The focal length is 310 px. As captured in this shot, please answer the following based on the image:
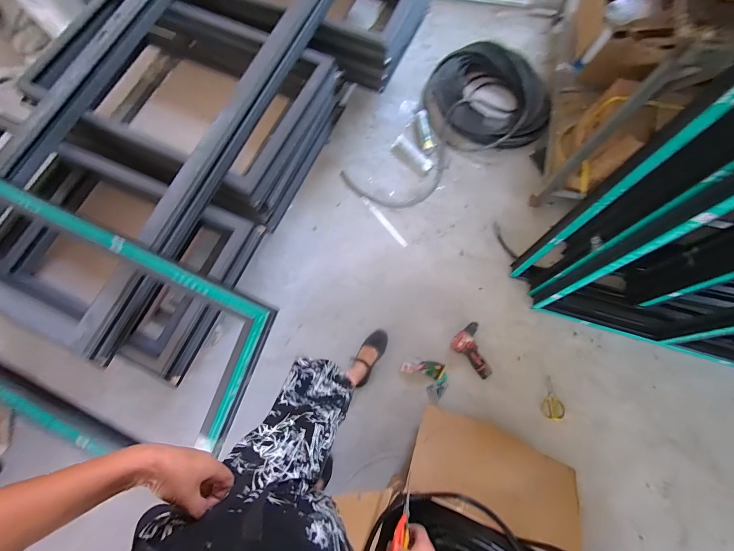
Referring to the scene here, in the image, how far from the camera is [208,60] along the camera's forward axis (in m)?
1.68

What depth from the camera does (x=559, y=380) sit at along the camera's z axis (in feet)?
4.42

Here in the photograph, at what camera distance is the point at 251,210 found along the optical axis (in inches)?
43.02

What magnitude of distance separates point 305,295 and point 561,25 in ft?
6.91

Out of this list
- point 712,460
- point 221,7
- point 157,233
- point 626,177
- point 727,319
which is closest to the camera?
point 626,177

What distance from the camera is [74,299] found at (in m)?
1.31

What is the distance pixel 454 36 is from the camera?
184.3 centimetres

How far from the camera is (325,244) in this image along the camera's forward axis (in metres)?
1.51

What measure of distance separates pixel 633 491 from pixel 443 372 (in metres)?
0.86

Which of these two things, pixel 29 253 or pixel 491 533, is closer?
pixel 491 533

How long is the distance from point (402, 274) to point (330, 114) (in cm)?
75.4

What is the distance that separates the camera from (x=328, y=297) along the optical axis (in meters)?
1.45

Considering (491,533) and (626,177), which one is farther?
(491,533)

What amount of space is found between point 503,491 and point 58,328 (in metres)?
1.75

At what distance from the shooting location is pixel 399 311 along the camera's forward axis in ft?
4.67

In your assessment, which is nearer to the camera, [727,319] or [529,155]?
[727,319]

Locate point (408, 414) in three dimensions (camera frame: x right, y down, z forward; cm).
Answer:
(17.1, 57.9, 130.7)

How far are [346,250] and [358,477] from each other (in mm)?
962

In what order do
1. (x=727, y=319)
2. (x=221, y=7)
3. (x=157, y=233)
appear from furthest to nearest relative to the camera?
(x=221, y=7)
(x=727, y=319)
(x=157, y=233)

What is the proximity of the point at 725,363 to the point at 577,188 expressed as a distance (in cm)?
99.3

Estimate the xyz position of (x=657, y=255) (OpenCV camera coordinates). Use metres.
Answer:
(1.199, -0.083, 1.297)

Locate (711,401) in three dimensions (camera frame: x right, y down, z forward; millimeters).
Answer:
(1447, 530, 1318)

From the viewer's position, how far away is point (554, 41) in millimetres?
1684
